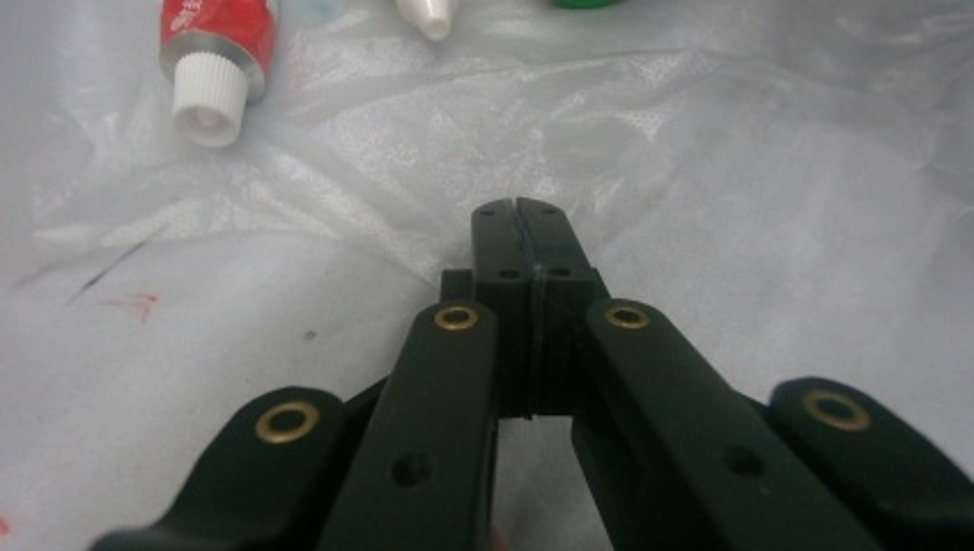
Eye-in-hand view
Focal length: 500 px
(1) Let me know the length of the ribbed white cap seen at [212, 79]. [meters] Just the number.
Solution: 0.021
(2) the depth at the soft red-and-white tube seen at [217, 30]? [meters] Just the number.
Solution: 0.113
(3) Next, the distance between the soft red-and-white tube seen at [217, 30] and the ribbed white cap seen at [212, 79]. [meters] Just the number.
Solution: 0.011
